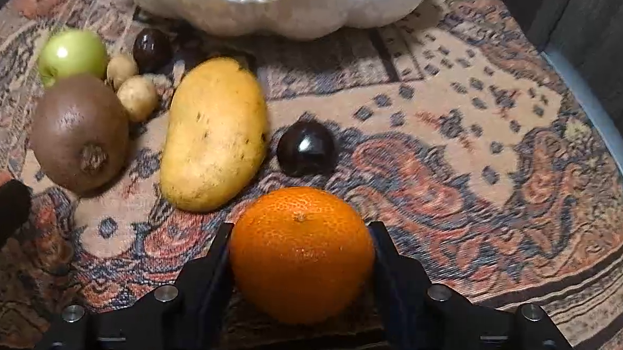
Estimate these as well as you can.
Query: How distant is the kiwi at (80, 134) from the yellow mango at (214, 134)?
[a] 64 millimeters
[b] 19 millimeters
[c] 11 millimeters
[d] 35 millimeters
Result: [a] 64 millimeters
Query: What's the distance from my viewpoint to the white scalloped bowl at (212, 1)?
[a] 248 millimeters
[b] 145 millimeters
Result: [b] 145 millimeters
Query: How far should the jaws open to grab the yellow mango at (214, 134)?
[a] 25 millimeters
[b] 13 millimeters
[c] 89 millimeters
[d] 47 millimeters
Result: [d] 47 millimeters
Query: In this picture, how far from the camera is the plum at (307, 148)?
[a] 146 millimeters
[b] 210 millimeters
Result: [a] 146 millimeters
